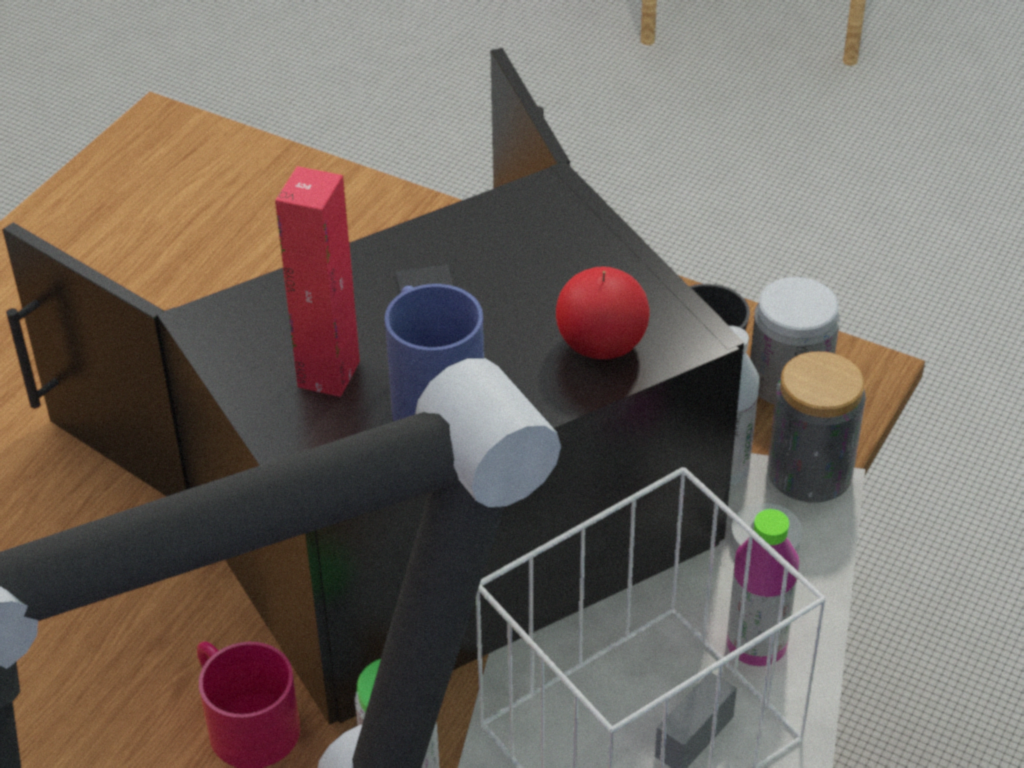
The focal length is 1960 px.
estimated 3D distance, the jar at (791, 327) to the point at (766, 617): 0.34 metres
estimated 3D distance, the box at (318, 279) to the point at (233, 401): 0.16 metres
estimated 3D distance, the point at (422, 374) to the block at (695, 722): 0.40 metres
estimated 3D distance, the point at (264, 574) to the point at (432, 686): 0.37 metres
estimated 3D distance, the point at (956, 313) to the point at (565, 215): 1.45 metres
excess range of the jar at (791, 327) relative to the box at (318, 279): 0.37 metres
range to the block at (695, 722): 1.70 metres
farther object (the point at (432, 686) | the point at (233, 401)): the point at (233, 401)
